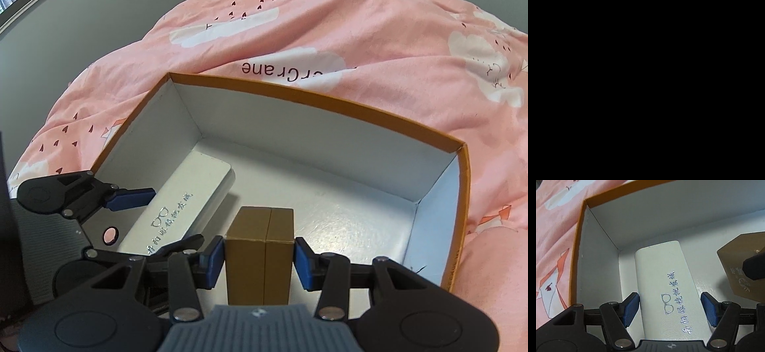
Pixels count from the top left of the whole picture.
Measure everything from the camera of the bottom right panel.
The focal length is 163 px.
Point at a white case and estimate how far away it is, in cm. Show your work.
Location: (668, 285)
Opposite edges: (640, 304), (696, 290)
Apparent span = √((696 − 640)² + (304 − 290)²) = 58 px
True span ≈ 5.2 cm
Depth = focal length × true span / apparent span = 163 × 5.2 / 58 = 14.6 cm
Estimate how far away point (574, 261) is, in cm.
12.8
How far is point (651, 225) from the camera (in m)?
0.24
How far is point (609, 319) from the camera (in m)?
0.08
